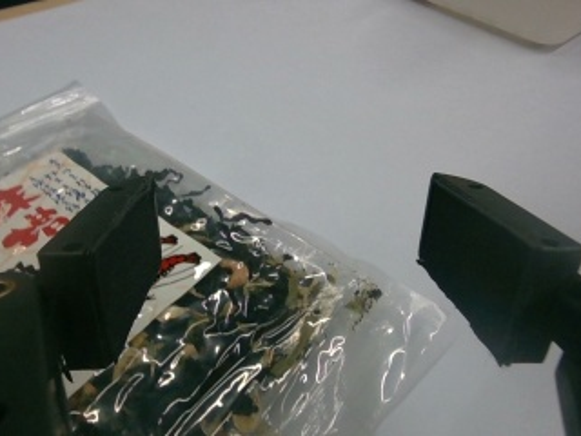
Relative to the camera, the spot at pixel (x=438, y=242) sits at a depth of 4.1 in.
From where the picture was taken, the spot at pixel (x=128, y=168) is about 8.5 in away.
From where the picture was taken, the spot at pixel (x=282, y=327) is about 6.2 in away.
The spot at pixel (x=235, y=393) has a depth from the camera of 5.4 in.
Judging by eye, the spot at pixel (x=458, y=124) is 11.4 in from the camera.
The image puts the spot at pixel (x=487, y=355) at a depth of 7.0 in.
